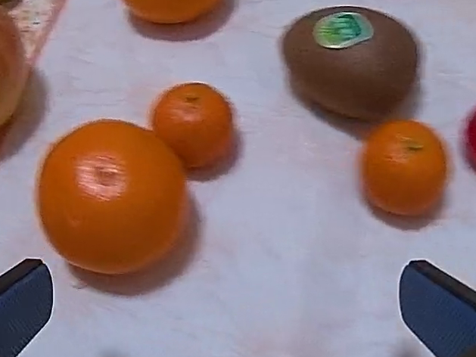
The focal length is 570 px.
Scanning the image right to left, which of the kiwi or the orange located at (110, 183) would the arm reach last?
Options: the kiwi | the orange
Answer:
the orange
If a crop box centered on the orange located at (110, 183) were slid until it was centered on the kiwi, would it slide right or left?
Options: left | right
Answer:
right
